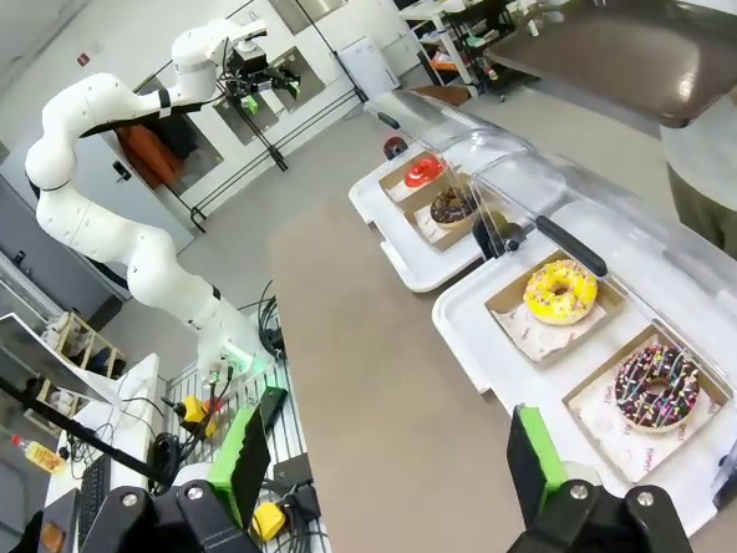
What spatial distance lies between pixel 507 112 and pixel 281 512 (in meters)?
2.787

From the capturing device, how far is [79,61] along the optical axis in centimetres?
323.2

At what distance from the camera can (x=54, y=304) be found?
3.709m

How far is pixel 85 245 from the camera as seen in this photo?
82.0 cm

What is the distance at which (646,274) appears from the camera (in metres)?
0.495

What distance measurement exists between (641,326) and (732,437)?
0.178m

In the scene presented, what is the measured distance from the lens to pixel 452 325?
616 mm

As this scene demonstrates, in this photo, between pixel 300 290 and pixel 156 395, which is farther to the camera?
pixel 156 395

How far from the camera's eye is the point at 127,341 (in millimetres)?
3363

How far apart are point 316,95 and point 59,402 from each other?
3.441 meters

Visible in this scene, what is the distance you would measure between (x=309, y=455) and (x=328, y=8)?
415.6 cm

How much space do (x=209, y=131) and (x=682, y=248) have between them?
4.190 m

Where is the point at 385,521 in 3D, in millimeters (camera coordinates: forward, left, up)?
(483, -21, -291)

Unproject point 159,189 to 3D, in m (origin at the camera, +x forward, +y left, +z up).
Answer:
(3.979, 2.009, 0.843)

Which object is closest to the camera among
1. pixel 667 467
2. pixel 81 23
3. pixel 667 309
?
pixel 667 467

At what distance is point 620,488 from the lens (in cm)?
35.4

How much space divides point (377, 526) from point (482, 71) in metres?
3.202

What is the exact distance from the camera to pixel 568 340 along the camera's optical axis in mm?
503

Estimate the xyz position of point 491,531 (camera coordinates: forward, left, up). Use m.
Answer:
(0.411, -0.131, -0.268)

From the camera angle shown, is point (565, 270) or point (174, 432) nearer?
point (565, 270)

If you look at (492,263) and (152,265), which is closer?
(492,263)

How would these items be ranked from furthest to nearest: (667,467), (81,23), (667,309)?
1. (81,23)
2. (667,309)
3. (667,467)

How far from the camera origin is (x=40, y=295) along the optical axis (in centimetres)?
358.9
